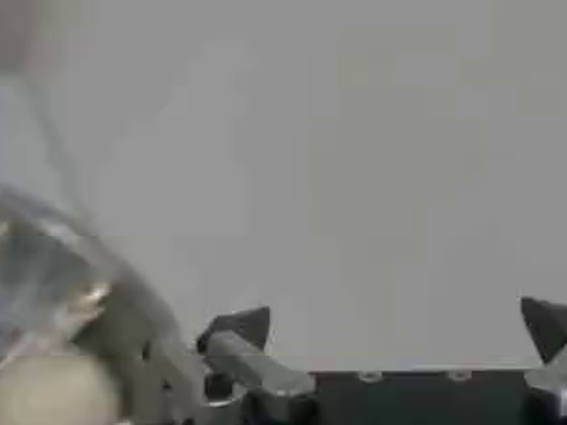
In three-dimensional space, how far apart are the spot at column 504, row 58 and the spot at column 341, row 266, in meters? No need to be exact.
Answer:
They're about 0.22m apart.
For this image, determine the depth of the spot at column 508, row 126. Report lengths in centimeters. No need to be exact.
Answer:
44cm from the camera.
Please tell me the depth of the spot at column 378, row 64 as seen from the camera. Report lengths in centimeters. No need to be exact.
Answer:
About 52cm from the camera.
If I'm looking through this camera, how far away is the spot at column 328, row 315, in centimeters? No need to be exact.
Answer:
53cm or so.
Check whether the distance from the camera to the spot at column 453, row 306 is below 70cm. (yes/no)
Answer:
Yes
